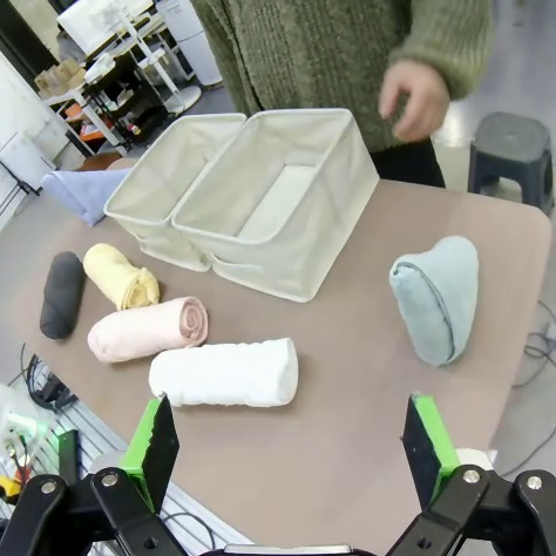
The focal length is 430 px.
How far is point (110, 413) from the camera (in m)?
0.688
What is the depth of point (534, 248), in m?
0.534
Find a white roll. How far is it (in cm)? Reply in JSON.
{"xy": [216, 374], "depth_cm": 55.3}
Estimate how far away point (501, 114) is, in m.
1.340
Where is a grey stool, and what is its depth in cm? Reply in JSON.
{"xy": [510, 147], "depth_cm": 125.1}
